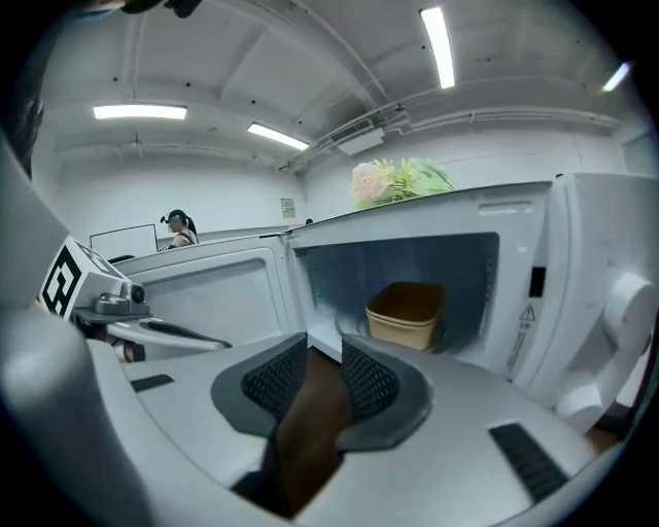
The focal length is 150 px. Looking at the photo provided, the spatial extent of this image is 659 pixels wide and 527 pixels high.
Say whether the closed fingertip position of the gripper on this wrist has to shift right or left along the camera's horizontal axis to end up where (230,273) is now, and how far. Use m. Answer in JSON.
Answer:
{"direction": "left", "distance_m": 0.158}

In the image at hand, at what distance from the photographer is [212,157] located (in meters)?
2.482

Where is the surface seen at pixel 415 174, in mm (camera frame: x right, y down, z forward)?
(116, -116, 179)

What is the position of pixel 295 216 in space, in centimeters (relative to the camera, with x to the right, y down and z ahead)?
(-95.3, -121.1, 417.7)

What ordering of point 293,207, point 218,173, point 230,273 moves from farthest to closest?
point 293,207 → point 218,173 → point 230,273

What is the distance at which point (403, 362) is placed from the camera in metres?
0.065

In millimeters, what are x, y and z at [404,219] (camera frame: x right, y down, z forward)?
(67, -36, 129)

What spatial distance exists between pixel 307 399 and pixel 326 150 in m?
4.495

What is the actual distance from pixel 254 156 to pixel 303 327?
4050mm

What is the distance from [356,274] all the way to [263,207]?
367.8 centimetres

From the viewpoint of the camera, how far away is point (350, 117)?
2499 millimetres

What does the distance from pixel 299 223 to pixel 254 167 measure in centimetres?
187.7

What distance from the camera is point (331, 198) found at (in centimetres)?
395.0

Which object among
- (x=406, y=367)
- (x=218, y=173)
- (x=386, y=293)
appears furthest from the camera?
(x=218, y=173)

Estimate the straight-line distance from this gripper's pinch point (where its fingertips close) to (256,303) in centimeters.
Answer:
19.8

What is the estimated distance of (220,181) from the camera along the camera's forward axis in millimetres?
2673

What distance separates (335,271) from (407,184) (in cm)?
25.7

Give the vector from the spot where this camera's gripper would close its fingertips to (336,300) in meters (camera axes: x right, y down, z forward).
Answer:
(0.024, 0.046, 0.274)

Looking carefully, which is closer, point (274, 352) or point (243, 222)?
point (274, 352)

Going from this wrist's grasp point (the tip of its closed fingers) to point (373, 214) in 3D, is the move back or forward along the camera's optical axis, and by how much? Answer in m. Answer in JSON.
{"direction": "forward", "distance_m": 0.042}

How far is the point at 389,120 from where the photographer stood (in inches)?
86.76

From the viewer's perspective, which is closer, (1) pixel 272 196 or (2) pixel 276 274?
(2) pixel 276 274

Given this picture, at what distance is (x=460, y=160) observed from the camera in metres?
2.026

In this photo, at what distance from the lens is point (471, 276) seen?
27.5cm

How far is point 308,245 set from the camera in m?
0.241

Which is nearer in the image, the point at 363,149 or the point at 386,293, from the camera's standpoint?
the point at 386,293

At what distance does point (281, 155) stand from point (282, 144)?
15.76 inches
